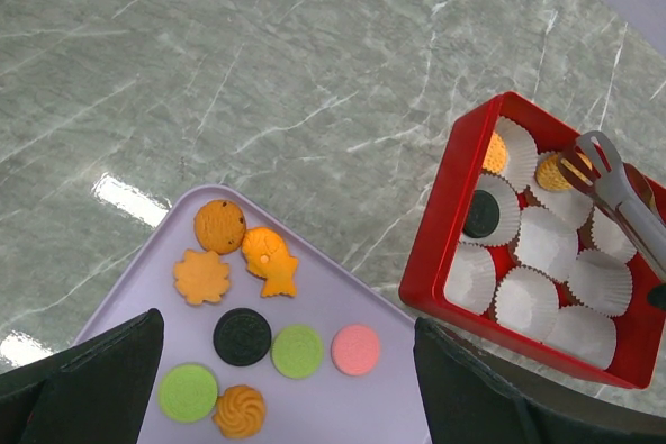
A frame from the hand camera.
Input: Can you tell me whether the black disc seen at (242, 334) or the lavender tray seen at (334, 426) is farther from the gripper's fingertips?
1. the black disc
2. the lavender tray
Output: 2.
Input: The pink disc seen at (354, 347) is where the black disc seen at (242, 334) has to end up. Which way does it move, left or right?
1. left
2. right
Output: 2.
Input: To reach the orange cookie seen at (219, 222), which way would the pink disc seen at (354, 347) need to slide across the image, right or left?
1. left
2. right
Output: 1.
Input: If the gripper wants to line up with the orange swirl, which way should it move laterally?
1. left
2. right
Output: 1.
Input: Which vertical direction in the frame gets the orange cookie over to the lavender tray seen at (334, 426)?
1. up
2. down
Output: 2.
